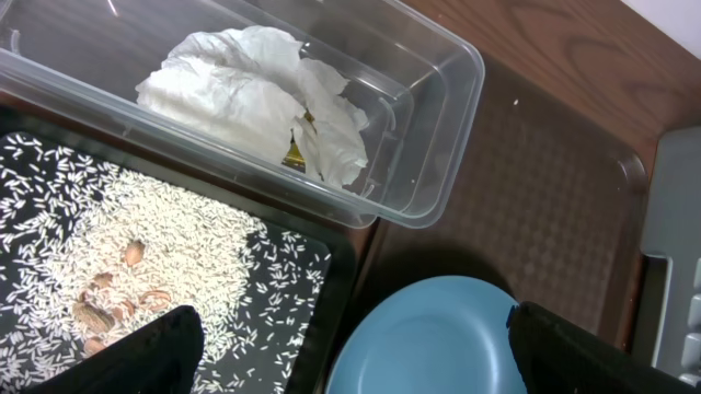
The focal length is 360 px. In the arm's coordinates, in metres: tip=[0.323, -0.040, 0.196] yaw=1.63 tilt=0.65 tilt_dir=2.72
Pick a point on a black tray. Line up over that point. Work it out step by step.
Black tray: pixel (310, 367)
Where the gripper would land: (268, 264)
Offset right in the image ≈ 0.036 m
Offset up in the image ≈ -0.083 m
Image right, in the arm's axes = (cos(yaw), sin(yaw)) = (cos(1.63), sin(1.63)) = (-0.059, 0.998)
Image up, in the arm's axes = (-sin(yaw), cos(yaw)) = (-0.998, -0.059)
Move = offset right × image right + offset up × image up = 0.036 × (-0.059, 0.998) + (-0.083) × (-0.998, -0.059) = (0.081, 0.041) m
New position = tip + move = (0.323, -0.040) + (0.081, 0.041) = (0.404, 0.001) m
Distance to move = √(0.081² + 0.041²) = 0.091 m
Lined up before the move (within 0.02 m)? 0.091 ≥ 0.02, so no
